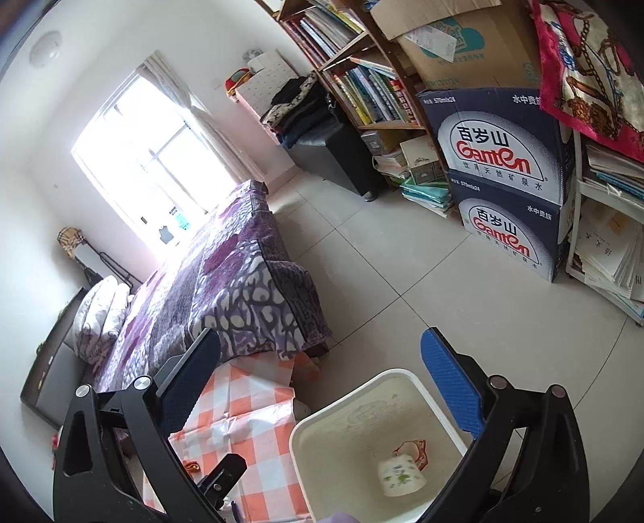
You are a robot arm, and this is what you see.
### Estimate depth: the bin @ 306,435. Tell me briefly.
About 329 mm.

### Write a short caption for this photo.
Robot grippers in a cluttered bedroom

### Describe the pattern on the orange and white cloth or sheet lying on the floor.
It has a checked gingham pattern.

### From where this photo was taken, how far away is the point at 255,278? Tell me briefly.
Maybe 574 mm.

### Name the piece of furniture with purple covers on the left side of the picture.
It is a bed.

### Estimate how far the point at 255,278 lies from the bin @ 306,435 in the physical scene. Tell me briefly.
Estimated: 369 mm.

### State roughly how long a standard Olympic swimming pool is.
An Olympic swimming pool is 50 metres long.

